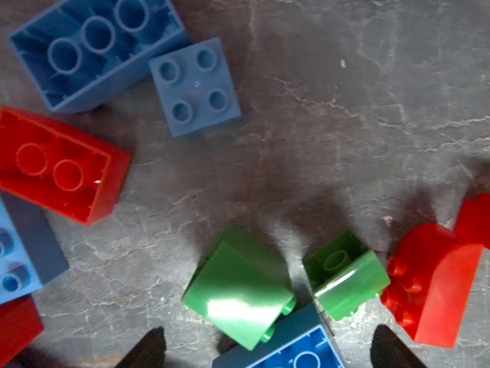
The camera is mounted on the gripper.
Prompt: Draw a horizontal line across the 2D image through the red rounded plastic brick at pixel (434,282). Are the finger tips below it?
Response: yes

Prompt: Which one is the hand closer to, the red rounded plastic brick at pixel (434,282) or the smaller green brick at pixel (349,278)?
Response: the smaller green brick

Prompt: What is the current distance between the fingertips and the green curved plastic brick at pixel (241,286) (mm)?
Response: roughly 28 mm

